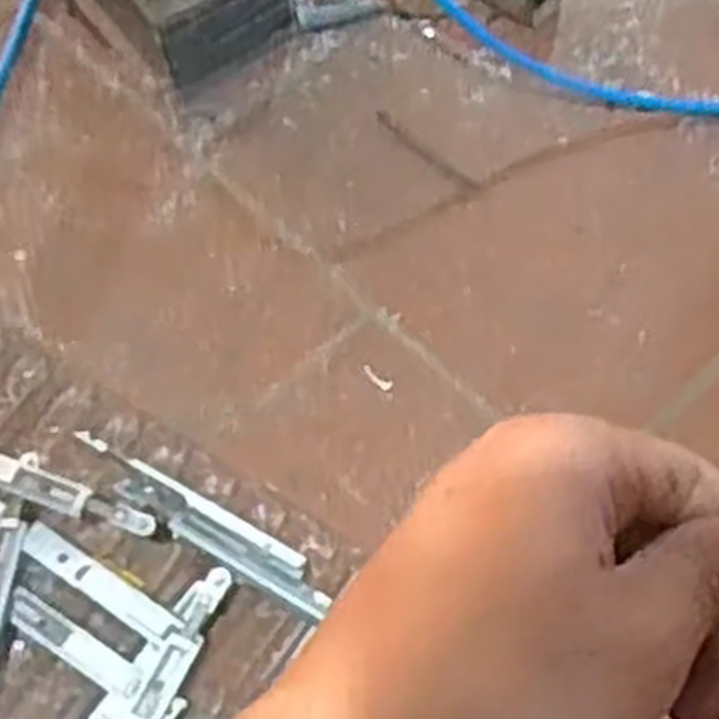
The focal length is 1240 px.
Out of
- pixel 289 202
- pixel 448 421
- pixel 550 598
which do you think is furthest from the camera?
pixel 289 202

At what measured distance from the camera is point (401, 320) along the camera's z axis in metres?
0.877

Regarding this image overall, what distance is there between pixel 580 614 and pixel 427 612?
0.032m

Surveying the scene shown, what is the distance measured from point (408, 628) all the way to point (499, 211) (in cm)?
69.6

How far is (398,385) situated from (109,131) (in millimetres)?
309

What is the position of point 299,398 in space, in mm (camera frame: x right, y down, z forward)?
(-41, 27, 849)

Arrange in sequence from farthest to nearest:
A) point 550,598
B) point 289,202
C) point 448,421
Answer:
point 289,202
point 448,421
point 550,598

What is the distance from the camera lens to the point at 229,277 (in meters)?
0.896

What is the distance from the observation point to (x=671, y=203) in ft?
2.969

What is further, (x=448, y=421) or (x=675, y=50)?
(x=675, y=50)

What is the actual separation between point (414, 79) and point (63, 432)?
38.6cm

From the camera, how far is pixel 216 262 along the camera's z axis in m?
0.903

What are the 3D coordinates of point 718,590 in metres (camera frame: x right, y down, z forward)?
(0.083, 0.053, 0.280)

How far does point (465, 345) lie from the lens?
2.831 ft

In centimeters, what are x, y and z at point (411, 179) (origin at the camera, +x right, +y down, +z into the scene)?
(3.9, -13.4, 93.2)

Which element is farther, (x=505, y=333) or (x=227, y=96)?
(x=227, y=96)

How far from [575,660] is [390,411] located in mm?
593

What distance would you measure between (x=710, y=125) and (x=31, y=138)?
1.691 ft

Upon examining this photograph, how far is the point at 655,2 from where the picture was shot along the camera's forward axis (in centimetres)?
99.7

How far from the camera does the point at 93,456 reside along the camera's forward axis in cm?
81.1

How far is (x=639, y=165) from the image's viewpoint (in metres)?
0.927

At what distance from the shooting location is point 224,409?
0.842 meters
